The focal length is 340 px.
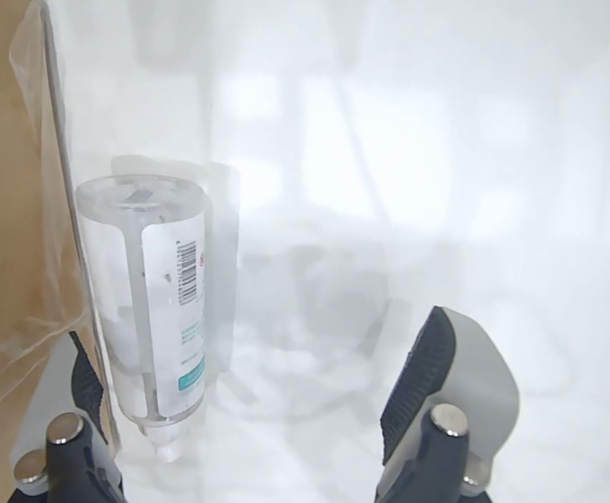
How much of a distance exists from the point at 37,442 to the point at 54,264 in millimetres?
87

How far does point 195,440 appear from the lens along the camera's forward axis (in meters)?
0.19

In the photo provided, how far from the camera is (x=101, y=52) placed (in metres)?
0.11

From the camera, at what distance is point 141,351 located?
0.377ft

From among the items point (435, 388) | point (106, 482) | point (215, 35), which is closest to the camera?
point (106, 482)

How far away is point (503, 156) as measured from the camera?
11.8 centimetres

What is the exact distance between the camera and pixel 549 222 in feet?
0.41

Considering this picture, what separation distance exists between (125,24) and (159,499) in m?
0.28

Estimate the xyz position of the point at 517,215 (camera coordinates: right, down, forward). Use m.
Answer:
(0.071, -0.011, 0.125)

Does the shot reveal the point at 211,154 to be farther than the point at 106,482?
Yes

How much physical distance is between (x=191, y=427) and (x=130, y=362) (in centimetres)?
9.0

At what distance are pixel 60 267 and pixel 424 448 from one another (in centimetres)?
15.1

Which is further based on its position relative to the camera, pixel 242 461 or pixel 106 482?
pixel 242 461

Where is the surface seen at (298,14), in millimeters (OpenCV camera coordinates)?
(-2, -68, 106)

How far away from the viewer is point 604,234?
0.409 feet

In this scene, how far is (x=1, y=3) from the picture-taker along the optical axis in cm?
9.4

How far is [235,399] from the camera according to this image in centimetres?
17.2

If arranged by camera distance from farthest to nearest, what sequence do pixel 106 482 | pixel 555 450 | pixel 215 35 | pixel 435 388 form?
pixel 555 450, pixel 215 35, pixel 435 388, pixel 106 482

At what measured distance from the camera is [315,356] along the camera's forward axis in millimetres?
157

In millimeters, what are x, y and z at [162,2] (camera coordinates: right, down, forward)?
(-43, -76, 106)

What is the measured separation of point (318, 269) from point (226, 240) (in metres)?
0.04

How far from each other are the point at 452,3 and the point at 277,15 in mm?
49

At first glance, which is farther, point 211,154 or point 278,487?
point 278,487
